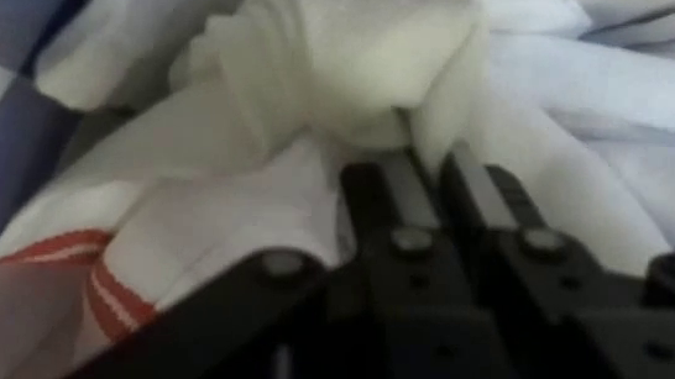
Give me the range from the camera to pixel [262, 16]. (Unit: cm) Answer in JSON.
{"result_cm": 15}
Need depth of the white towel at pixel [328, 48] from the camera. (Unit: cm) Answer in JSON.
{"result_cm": 15}
